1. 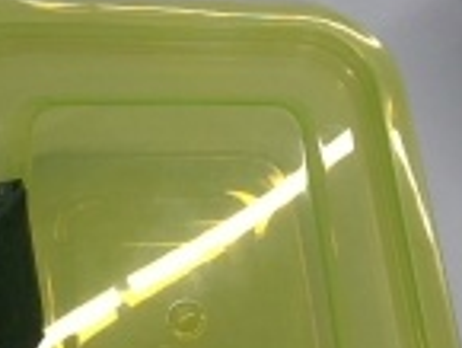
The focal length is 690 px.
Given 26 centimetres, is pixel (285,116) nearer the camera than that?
yes
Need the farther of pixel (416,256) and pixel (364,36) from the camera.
pixel (364,36)
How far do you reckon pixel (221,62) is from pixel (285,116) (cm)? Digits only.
2.0
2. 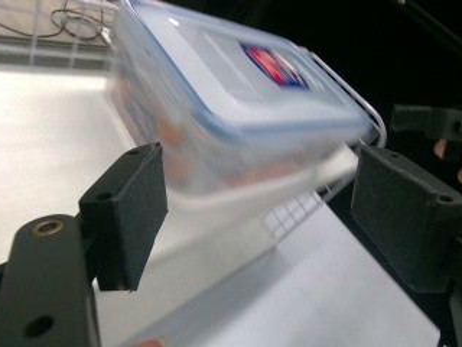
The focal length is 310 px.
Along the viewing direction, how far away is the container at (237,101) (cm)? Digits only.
17.0
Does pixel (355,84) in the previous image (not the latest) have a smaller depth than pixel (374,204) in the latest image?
no
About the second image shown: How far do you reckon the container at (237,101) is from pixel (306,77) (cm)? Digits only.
11.3
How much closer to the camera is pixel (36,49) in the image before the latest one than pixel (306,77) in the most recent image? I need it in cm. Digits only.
9.9
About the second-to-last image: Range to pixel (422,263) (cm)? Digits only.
14.6
